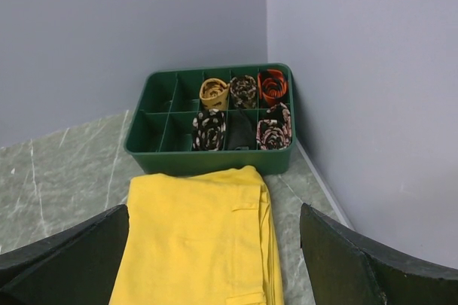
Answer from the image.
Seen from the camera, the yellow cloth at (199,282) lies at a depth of 43.5 cm.
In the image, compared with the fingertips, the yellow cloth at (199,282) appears lower.
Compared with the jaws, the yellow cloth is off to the left.
